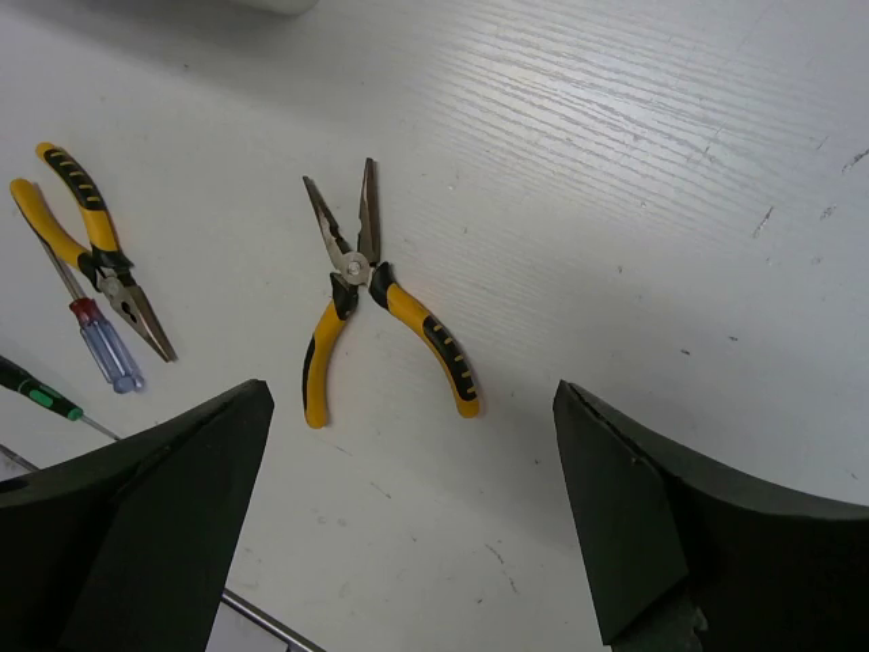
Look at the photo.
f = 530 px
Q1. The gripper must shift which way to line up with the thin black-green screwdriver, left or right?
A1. Left.

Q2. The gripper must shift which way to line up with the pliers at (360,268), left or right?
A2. Left.

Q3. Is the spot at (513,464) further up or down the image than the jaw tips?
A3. Down.

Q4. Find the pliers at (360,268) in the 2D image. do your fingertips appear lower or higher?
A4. Lower.

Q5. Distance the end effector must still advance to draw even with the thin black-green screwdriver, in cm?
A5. About 14.7 centimeters.

